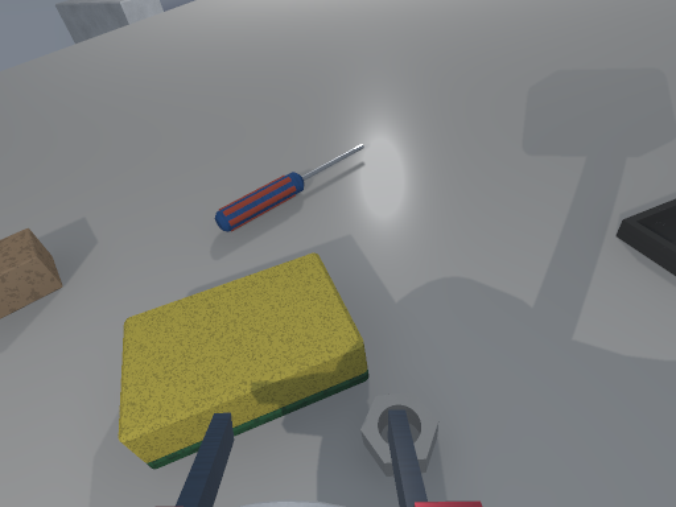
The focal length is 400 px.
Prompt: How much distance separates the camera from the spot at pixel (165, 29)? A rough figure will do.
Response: 80 cm

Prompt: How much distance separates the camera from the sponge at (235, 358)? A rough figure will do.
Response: 17 cm

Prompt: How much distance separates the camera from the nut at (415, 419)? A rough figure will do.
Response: 16 cm

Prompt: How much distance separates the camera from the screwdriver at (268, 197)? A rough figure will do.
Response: 28 cm

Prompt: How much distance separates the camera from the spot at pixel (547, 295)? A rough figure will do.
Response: 20 cm

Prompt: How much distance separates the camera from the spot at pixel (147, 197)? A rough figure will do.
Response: 33 cm

